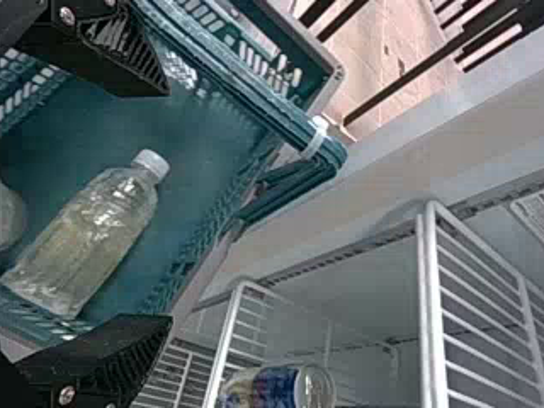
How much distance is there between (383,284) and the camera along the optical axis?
441 millimetres

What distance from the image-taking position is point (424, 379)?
0.699 feet

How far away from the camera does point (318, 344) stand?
0.61 m

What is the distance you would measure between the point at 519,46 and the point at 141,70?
0.22m

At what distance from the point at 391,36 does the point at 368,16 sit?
0.666 ft

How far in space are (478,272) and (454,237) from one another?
0.05 m

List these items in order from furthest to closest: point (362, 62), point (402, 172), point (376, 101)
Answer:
point (362, 62), point (376, 101), point (402, 172)

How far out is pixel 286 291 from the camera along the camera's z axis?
0.52 meters

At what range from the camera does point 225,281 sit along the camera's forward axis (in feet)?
1.73

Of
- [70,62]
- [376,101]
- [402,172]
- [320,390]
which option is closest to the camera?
[70,62]

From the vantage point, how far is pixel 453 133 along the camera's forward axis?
240 mm

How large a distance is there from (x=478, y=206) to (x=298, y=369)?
0.723ft

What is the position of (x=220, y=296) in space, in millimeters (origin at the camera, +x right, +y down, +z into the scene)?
(-78, 142, 574)

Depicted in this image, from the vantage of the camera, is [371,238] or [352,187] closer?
[352,187]

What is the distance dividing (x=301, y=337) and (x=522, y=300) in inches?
13.82

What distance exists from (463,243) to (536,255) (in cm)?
9.0

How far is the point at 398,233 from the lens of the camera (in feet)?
1.13

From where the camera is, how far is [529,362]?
0.30 m

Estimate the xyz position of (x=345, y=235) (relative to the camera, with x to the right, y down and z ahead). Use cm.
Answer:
(7.5, 3.2, 36.8)

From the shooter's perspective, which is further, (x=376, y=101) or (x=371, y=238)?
(x=376, y=101)

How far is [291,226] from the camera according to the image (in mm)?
376

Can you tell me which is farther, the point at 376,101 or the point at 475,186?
the point at 376,101

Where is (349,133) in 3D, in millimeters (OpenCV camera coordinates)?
(258, -234, 1205)
